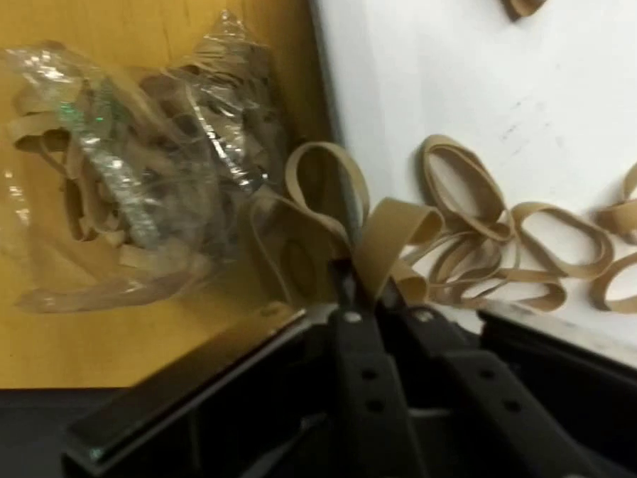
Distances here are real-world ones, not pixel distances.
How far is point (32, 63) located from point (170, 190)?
3.26 inches

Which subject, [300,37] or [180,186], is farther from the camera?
[300,37]

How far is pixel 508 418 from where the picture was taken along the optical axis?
0.086m

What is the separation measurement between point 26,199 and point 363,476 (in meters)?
0.480

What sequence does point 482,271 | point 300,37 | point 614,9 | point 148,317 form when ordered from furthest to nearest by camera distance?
point 148,317 > point 300,37 > point 482,271 > point 614,9

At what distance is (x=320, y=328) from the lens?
4.94 inches

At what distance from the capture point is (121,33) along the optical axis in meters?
0.401

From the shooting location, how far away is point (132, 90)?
0.257 meters

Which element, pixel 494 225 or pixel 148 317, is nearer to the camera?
pixel 494 225

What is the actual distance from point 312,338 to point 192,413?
4.0 cm

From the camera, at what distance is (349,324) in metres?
0.120

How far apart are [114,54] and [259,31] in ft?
0.393

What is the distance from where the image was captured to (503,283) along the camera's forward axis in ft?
0.922

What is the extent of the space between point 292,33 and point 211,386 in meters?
0.350

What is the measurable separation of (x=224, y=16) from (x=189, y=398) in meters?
0.361

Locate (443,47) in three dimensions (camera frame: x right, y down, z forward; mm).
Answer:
(57, -89, 248)

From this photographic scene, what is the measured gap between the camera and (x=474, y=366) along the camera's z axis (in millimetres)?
103

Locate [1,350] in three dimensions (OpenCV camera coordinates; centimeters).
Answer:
(-33.8, 11.9, 52.6)

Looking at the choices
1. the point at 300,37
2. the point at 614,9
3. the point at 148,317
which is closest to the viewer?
the point at 614,9

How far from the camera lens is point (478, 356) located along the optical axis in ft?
0.348

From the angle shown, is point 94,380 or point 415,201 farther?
point 94,380

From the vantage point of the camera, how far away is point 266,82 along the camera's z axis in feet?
1.179

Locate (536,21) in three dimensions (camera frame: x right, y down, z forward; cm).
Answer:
(9.7, -9.7, 24.4)
